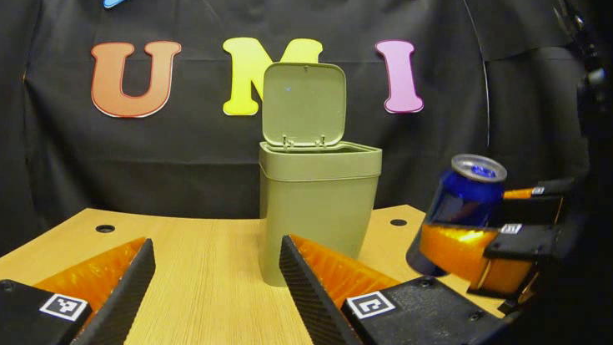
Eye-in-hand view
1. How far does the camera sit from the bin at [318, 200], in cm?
About 38.1 cm from the camera.
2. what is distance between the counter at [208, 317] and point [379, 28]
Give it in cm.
~106.8 cm
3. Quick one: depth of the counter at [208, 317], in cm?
Around 32.2 cm.
